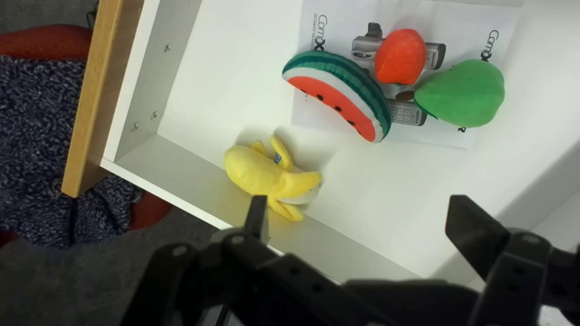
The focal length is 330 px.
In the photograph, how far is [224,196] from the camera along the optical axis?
0.417 m

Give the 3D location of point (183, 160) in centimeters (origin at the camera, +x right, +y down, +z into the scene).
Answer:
(-14.3, -0.3, 44.1)

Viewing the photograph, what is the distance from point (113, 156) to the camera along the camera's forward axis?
38.4 cm

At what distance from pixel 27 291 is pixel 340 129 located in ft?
7.277

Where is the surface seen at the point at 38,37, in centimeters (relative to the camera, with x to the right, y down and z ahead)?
(-51.2, -25.6, 67.5)

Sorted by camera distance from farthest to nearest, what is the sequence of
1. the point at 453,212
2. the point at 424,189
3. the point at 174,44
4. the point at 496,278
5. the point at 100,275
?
the point at 100,275, the point at 424,189, the point at 174,44, the point at 453,212, the point at 496,278

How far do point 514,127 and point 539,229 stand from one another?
0.400ft

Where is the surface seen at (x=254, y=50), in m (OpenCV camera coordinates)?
(-0.044, -0.134, 0.395)

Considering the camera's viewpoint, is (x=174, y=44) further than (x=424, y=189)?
No

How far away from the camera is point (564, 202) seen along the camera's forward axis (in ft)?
1.224

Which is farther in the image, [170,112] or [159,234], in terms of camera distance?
[159,234]

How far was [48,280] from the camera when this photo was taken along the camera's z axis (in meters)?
1.773

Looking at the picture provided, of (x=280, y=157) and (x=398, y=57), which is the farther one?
(x=280, y=157)

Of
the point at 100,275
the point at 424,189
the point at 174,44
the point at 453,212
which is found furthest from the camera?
the point at 100,275

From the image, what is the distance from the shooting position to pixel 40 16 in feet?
3.967

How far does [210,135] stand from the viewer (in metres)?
0.447

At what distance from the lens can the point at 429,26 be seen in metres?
0.347

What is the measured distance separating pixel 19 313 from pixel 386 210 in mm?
2418

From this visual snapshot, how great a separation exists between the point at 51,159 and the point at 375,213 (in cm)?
65.5

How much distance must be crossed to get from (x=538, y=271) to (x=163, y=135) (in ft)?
1.467

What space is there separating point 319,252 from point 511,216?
0.790 feet

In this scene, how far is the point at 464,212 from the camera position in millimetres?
143

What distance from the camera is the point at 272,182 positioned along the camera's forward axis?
1.326ft
